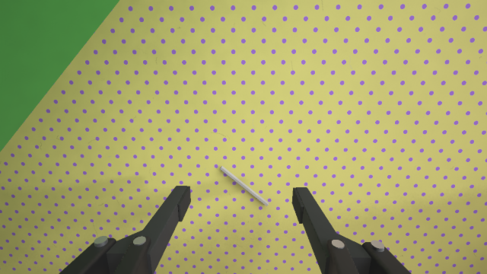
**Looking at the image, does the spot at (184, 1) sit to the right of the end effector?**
No.

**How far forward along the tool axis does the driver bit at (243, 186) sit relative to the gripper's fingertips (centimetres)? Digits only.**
3

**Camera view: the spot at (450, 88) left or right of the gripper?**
right

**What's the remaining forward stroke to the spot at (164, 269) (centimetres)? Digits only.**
3

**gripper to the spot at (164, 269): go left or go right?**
left

